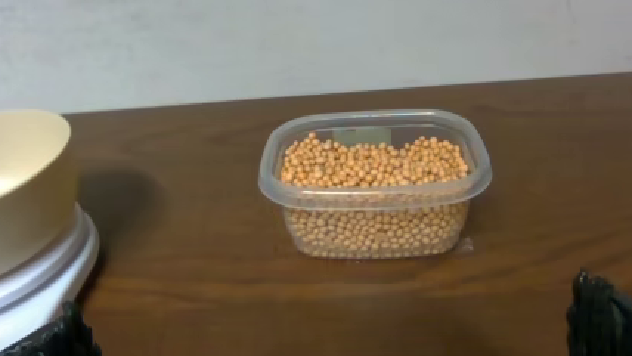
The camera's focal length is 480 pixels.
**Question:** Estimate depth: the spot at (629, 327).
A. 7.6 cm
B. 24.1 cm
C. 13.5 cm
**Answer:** A.

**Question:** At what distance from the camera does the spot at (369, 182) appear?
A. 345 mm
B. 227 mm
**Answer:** A.

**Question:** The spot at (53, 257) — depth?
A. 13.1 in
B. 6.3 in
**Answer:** A.

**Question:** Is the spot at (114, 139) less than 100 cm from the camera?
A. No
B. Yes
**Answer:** B.

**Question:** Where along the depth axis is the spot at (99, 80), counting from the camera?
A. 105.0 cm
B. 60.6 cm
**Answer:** B.

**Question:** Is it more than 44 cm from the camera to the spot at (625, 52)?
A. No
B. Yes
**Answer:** B.

